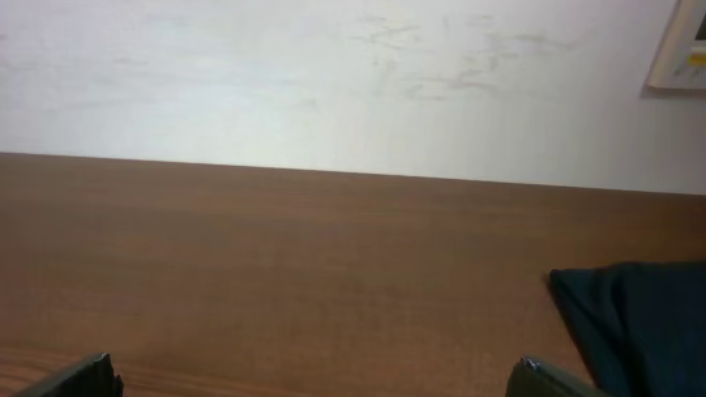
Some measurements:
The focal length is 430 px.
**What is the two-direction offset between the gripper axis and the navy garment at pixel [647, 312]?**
right by 10.9 inches; down by 5.6 inches

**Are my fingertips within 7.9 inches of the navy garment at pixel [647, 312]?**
no

